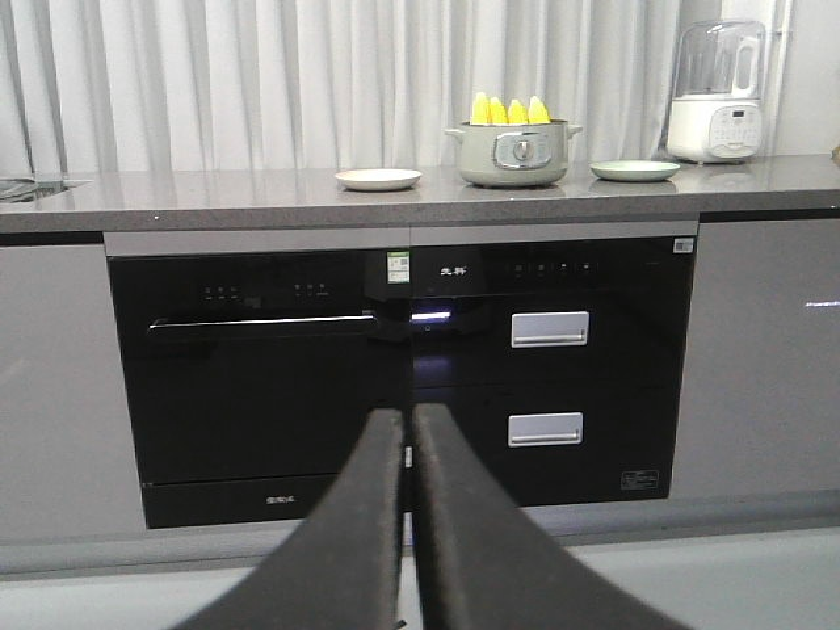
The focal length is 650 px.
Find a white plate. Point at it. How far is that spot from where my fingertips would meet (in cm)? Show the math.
Where the fingertips would meet: at (405, 451), depth ≈ 12.0 cm
White plate: at (362, 177), depth ≈ 150.3 cm
Ahead = object depth - fingertip depth = 150.3 - 12.0 = 138.3 cm
Right of the fingertips ≈ -9.6 cm
Down from the fingertips ≈ -28.5 cm
Total distance = sqrt(ahead^2 + right^2 + down^2) = sqrt(138.3^2 + (-9.6)^2 + (-28.5)^2) = 141.5 cm
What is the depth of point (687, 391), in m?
1.424
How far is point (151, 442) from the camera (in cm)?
135.9
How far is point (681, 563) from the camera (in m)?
1.448
